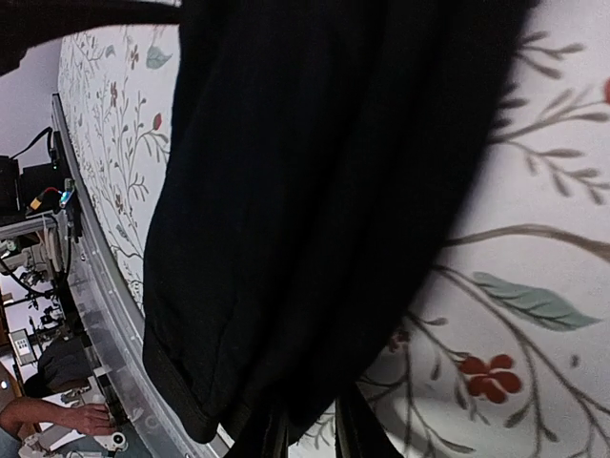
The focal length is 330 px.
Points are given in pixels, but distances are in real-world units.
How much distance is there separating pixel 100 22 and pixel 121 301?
10.19 inches

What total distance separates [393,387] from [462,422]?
0.02m

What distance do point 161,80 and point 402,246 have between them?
132 mm

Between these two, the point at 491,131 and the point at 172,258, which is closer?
the point at 491,131

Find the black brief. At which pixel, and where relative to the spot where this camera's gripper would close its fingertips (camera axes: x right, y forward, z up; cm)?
[315, 191], offset (0.1, -1.7, 6.1)

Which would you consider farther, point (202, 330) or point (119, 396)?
point (119, 396)

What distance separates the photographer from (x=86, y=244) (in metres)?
0.34

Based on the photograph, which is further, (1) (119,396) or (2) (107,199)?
(1) (119,396)

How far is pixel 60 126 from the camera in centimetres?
37.6

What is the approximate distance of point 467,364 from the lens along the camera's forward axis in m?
0.07

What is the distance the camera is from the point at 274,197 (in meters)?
0.08

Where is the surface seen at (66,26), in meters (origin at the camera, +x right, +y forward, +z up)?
(-0.075, 0.069, 0.063)

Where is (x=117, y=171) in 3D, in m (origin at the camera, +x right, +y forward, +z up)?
(-0.130, 0.196, 0.038)

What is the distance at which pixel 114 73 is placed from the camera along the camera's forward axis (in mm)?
179

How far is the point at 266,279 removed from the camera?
0.287 ft

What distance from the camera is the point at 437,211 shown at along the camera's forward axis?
0.06 m

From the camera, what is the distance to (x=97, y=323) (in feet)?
1.43

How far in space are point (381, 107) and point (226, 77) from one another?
51mm
